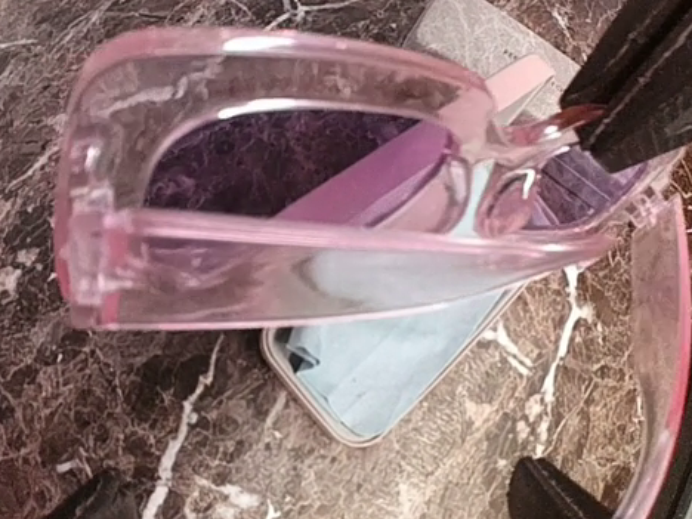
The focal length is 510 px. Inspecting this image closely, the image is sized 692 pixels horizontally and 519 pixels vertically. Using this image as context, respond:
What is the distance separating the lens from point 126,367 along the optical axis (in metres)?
0.194

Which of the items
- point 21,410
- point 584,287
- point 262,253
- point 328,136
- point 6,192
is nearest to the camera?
point 262,253

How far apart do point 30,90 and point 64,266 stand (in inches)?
9.00

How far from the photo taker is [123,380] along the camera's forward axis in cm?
19.2

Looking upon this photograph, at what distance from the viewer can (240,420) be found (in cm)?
20.2

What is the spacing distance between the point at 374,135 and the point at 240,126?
0.070 metres

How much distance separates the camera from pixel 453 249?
65 millimetres

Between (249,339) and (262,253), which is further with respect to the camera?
(249,339)

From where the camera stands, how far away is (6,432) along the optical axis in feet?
0.558

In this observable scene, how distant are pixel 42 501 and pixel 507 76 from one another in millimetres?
257

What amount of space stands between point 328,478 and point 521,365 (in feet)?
0.367

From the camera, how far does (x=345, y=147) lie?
0.830ft

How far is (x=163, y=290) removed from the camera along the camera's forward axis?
0.163 feet

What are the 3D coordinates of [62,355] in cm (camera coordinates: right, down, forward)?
(-11.7, 4.2, 18.7)

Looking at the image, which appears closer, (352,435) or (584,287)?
(352,435)

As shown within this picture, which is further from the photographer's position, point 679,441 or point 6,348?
point 679,441

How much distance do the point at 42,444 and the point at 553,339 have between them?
252mm

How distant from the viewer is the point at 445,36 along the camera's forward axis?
0.823ft

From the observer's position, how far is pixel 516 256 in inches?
2.90

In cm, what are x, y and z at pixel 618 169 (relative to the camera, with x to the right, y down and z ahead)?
(5.8, -1.8, 9.6)

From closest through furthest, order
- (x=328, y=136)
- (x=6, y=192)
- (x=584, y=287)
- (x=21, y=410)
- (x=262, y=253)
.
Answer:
(x=262, y=253)
(x=21, y=410)
(x=6, y=192)
(x=328, y=136)
(x=584, y=287)

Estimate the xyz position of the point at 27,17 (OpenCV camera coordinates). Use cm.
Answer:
(-17.7, -13.3, 22.0)

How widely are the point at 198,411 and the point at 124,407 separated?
0.102ft
